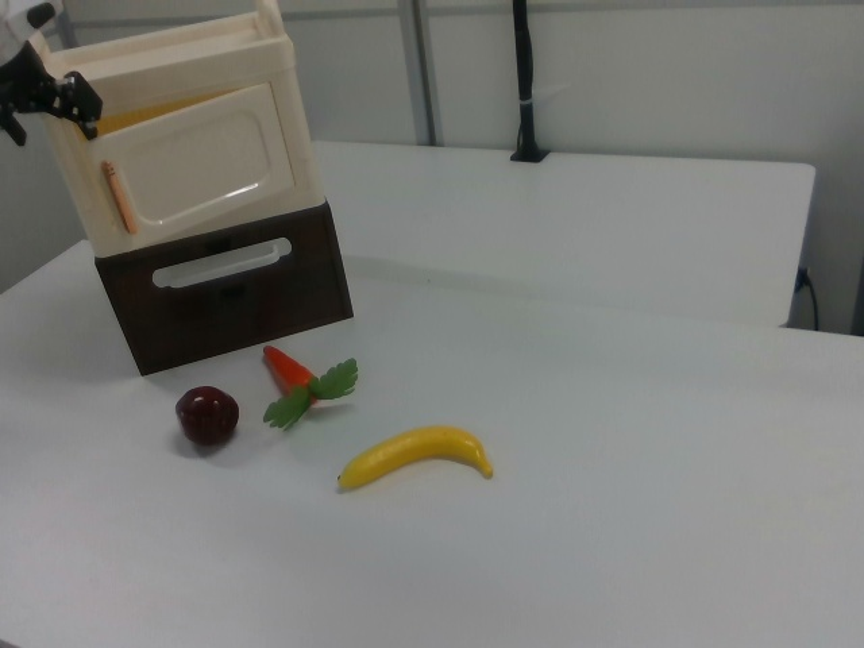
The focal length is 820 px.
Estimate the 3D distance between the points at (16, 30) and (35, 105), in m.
0.113
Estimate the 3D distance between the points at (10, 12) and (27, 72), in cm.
7.3
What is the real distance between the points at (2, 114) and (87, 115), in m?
0.097
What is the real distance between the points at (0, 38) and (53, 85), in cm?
10.2
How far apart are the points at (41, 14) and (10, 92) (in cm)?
9.6
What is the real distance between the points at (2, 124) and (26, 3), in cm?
19.2
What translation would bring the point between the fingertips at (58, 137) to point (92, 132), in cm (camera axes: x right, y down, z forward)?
5.0, -0.1, -1.7
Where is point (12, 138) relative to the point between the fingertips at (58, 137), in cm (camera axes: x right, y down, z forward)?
-5.0, 0.6, -1.7
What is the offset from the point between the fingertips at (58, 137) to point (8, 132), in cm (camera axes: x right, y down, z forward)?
-5.0, 0.1, -2.7
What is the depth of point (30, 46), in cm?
91.7
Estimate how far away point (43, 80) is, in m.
0.942
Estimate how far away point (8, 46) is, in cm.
87.0
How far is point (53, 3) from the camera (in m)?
0.889
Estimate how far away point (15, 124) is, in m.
1.029
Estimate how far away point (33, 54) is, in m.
0.921
